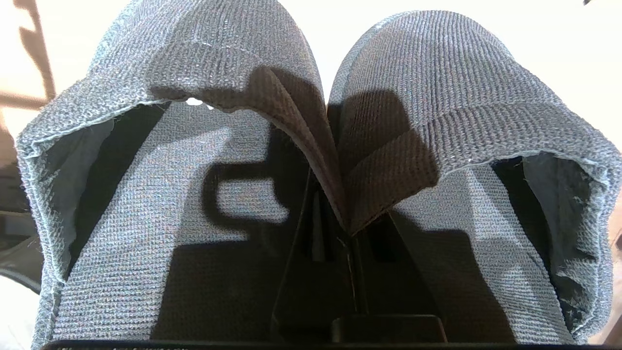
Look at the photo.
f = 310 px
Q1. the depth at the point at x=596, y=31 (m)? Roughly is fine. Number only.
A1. 0.38

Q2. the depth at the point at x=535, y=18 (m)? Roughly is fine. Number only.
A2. 0.37

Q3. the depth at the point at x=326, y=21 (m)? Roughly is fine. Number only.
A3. 0.38

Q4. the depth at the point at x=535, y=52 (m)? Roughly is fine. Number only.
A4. 0.39

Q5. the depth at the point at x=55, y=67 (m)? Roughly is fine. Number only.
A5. 0.39

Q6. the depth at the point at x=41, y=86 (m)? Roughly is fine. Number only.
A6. 0.40

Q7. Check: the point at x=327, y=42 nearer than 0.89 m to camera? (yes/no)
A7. Yes

